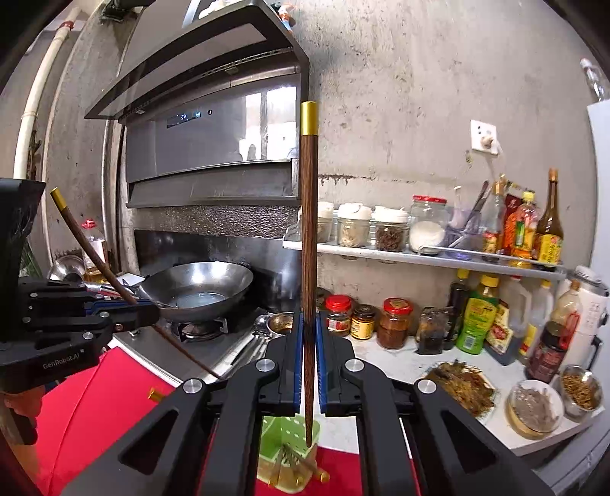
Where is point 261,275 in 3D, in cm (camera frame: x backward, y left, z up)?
(-78.3, 15.7, -4.8)

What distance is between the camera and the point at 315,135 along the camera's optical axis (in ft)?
0.25

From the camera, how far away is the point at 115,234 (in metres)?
1.03

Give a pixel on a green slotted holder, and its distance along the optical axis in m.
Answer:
(284,435), 0.262 m

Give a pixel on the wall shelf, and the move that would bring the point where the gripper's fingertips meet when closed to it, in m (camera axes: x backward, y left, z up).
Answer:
(439, 260), offset (-0.339, -0.292, 0.039)

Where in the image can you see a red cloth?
[95, 420]

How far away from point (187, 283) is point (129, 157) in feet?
2.34

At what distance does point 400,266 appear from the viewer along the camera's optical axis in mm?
633

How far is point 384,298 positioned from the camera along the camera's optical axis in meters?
0.67

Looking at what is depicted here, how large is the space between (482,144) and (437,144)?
0.462 feet

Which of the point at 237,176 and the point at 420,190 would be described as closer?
the point at 420,190

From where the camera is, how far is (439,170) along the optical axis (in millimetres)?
527

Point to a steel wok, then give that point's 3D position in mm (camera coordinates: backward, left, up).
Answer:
(198, 290), at (-742, 374, -101)

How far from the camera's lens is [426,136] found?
511mm

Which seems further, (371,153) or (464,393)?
(371,153)

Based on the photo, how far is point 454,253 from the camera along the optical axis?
47.3 cm

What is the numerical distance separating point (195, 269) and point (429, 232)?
2.430 ft

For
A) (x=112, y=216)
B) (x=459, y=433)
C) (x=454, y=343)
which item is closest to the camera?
(x=459, y=433)

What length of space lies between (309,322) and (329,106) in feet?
2.17

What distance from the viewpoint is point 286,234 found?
2.092 ft

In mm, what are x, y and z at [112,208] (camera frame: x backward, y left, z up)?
(-985, 1133, 301)
